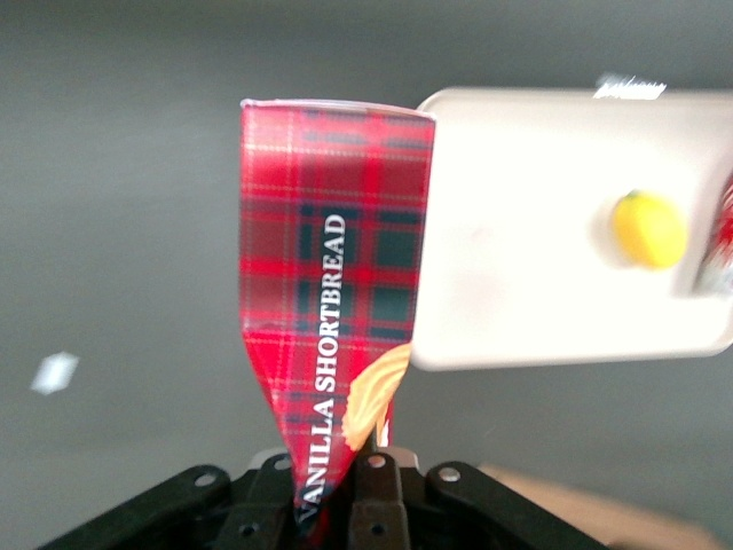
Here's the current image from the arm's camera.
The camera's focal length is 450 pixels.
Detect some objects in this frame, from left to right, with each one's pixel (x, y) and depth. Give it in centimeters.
1. red package: [333, 196]; 9.7 cm
2. white tray: [522, 266]; 45.2 cm
3. yellow lemon: [648, 228]; 41.8 cm

